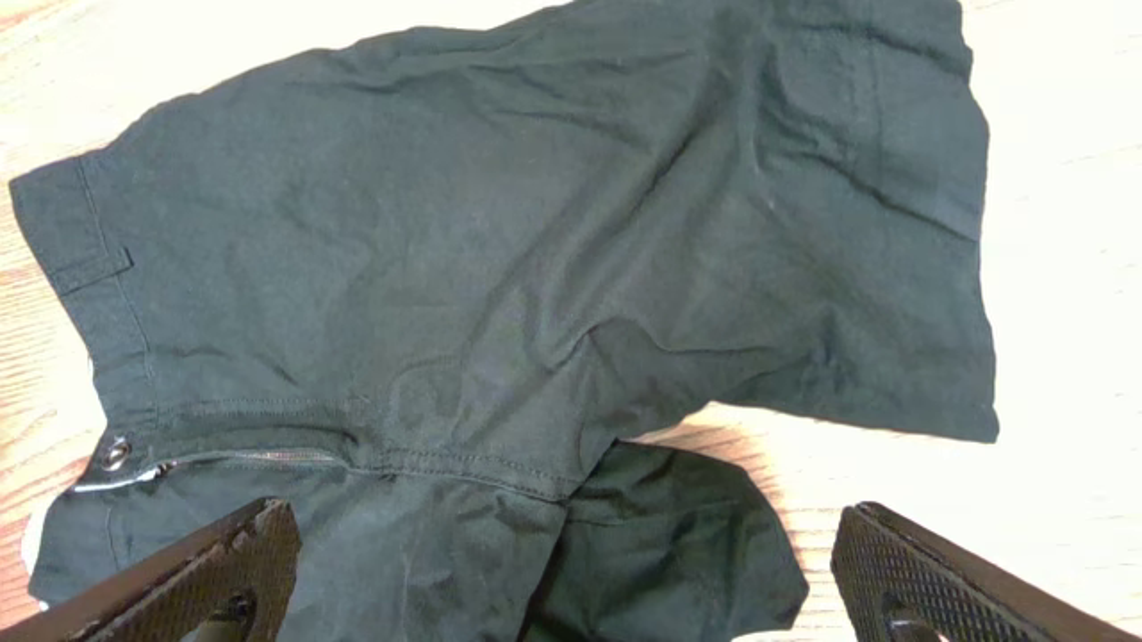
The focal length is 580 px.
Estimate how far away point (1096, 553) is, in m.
0.24
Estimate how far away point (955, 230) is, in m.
0.26
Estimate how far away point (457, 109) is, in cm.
31.3
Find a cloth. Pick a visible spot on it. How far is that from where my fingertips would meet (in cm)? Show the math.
Where the fingertips would meet: pixel (564, 531), depth ≈ 9.5 cm
Cloth: pixel (534, 232), depth ≈ 29.9 cm
Forward = object depth − fingertip depth = 29.9 − 9.5 = 20.4 cm
Right of the fingertips ≈ -1.6 cm
Down from the fingertips ≈ -7.9 cm
Straight-line distance = √(forward² + right² + down²) = √(20.4² + (-1.6)² + (-7.9)²) = 21.9 cm
